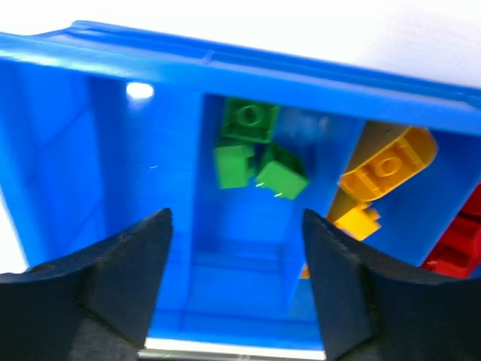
> Swinging the camera left or right: which one points it more at the blue bin at pixel (95, 157)?
A. right
B. left
B
> In the camera's view, which way, right or left, should the yellow lego at pixel (393, 152) be pushed to move it toward the gripper?
A. left
B. right
A
> Is the yellow lego at pixel (393, 152)'s center x pixel coordinate less than the green lego brick at pixel (249, 120)'s?
A. no
B. yes
A
